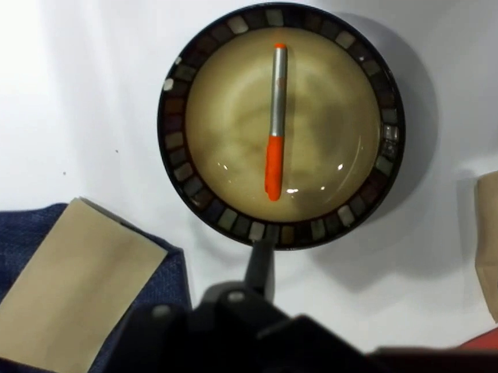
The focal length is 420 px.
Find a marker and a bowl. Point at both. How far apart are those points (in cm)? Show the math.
Marker: pixel (274, 151), depth ≈ 38.3 cm
Bowl: pixel (346, 127), depth ≈ 38.1 cm
Gap across the image ≈ 6.9 cm
Depth gap = 38.3 − 38.1 = 0.2 cm
Straight-line distance = √(gap across the image² + depth gap²) = √(6.9² + 0.2²) = 6.9 cm
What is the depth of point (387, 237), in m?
0.44
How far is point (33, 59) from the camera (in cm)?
36.4
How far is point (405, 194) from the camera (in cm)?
42.2
